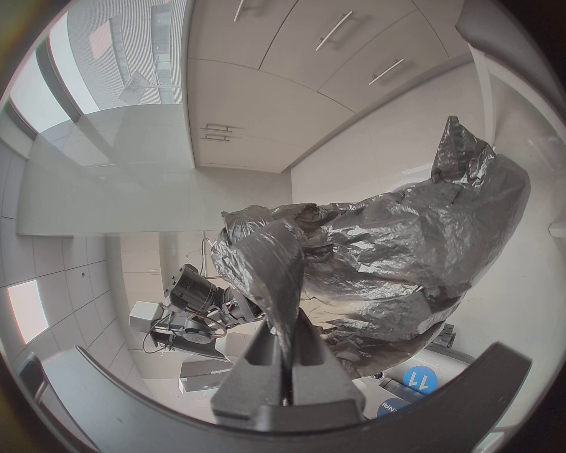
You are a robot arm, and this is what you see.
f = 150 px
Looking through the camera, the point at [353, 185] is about 71.5 centimeters away.
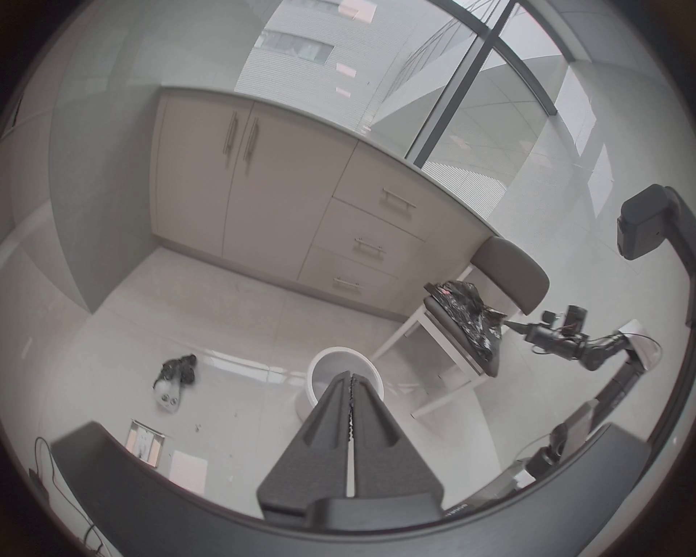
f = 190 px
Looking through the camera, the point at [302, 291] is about 99.5 centimeters away.
